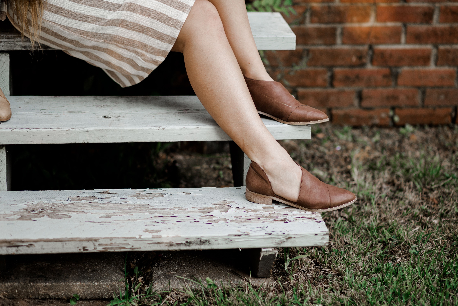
(1) How wide do my fingers need to spread to hold the brown leather flat shoe at (307, 191)?
Solution: about 8.9 cm
(2) How long is the brown leather flat shoe at (307, 191) in actual size?
Solution: about 24.5 cm
(3) How far back from the lens is the shoe sole at (269, 199)?
Solution: about 118.2 cm
(4) How long does the shoe sole at (269, 199) measure from end to end?
Solution: about 24.4 cm
(5) What is the distance between the camera and the wood plank at (271, 31)?
Solution: about 144.3 cm
